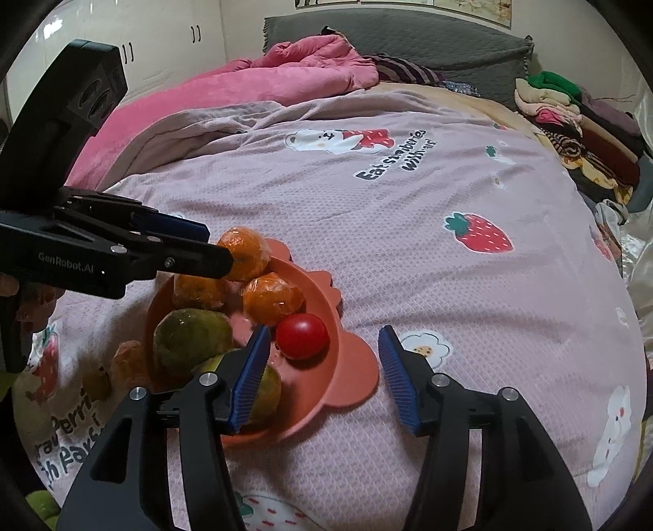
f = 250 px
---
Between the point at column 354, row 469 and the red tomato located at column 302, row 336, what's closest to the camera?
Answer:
point at column 354, row 469
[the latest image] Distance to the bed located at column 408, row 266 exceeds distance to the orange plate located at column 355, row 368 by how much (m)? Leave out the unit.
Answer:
0.055
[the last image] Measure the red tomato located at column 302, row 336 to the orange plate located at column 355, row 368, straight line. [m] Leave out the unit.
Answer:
0.036
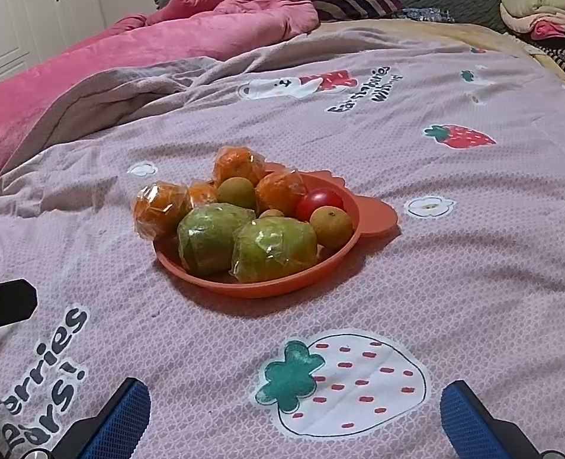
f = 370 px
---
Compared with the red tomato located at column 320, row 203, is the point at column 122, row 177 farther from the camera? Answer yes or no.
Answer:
yes
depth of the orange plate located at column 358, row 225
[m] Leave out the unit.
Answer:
0.213
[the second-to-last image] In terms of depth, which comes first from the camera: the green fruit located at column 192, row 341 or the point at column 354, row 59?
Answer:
green fruit located at column 192, row 341
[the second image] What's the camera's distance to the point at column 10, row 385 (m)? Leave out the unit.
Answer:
0.169
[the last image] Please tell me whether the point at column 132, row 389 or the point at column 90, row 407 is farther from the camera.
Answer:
point at column 90, row 407
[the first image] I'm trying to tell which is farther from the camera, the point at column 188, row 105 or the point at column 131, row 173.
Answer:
point at column 188, row 105
